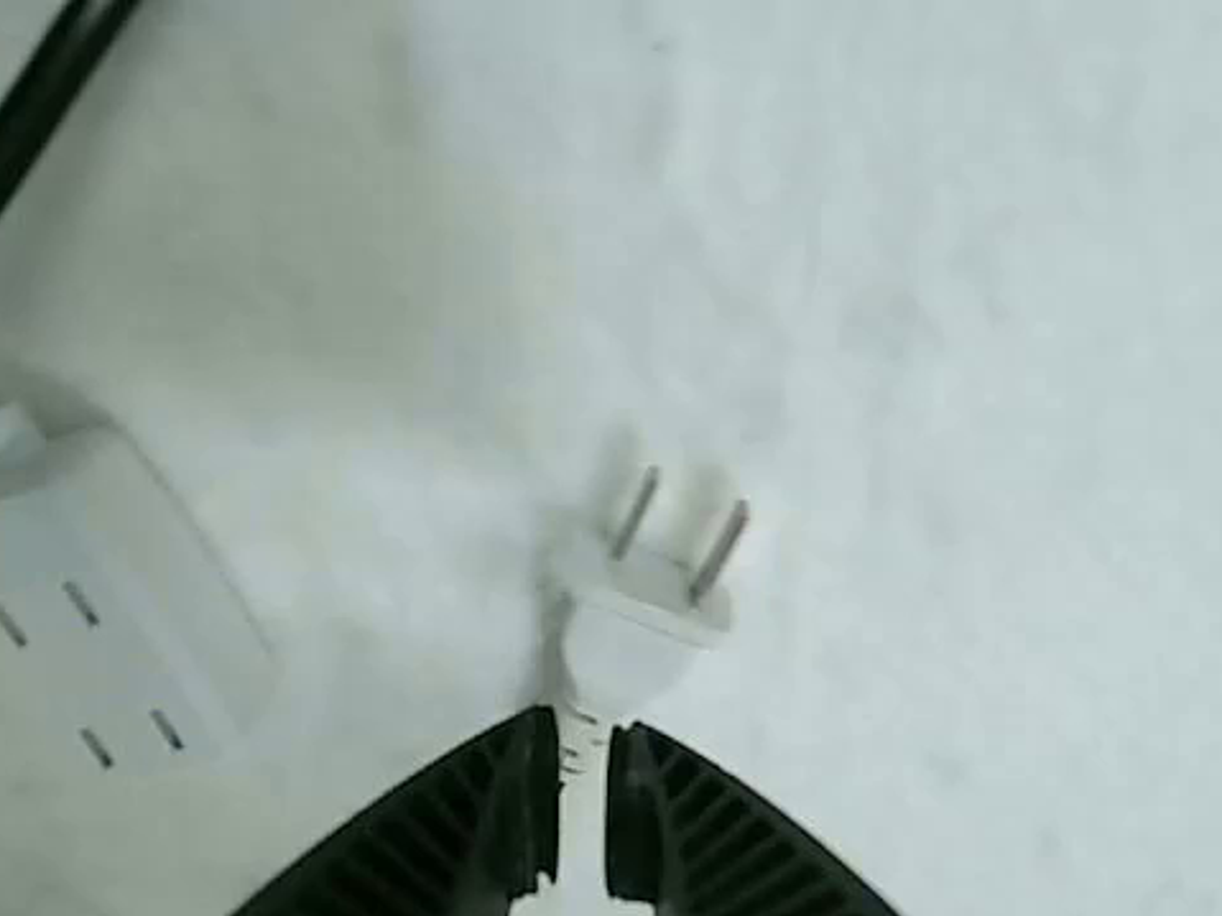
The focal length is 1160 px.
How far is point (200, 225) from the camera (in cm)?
14.8
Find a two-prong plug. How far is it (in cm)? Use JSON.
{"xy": [649, 613], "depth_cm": 16.5}
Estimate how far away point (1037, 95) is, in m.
0.134
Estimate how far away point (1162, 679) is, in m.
0.176
